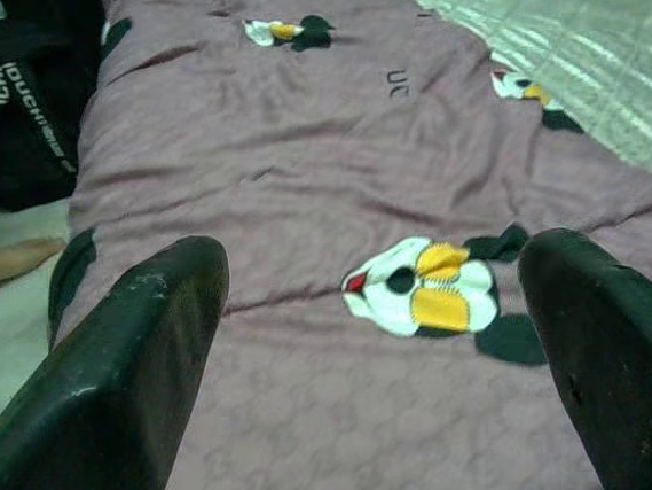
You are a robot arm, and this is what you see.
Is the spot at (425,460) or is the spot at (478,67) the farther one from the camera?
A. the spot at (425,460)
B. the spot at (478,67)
B.
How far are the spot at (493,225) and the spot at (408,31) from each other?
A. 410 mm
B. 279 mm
A.
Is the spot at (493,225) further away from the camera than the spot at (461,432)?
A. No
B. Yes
B.
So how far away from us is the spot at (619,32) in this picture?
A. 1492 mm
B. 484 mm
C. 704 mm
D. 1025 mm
C.
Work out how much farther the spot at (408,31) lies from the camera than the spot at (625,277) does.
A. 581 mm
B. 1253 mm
A.
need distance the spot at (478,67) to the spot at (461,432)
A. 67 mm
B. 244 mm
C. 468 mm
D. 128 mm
C.
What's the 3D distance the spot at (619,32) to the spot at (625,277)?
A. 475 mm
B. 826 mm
B.
